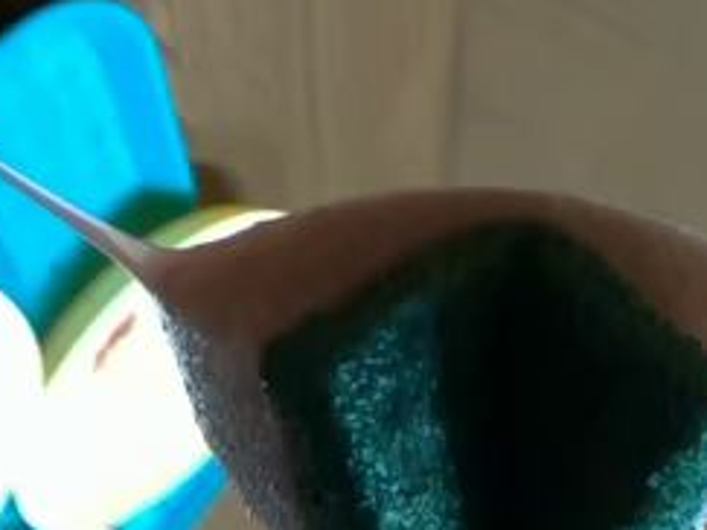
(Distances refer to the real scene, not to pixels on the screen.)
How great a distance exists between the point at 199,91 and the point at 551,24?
0.895ft

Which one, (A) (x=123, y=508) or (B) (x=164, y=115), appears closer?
(B) (x=164, y=115)

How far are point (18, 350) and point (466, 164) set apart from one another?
458 mm

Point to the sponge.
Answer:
(498, 414)

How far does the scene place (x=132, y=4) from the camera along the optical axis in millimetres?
353

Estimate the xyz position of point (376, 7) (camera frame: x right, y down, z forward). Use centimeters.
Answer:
(1.4, -14.1, 52.2)

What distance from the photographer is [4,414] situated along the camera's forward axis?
374mm

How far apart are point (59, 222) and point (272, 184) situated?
0.16 meters

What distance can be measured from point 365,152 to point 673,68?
198 millimetres

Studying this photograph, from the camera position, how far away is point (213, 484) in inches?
24.92

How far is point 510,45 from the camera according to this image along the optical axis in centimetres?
62.9

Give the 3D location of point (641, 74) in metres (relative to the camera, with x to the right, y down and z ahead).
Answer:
(0.180, -0.119, 0.572)

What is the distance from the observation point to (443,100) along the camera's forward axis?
0.68 metres

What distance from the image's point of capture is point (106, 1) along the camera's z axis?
324 millimetres

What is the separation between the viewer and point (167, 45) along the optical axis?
382mm

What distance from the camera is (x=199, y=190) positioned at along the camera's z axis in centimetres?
45.7
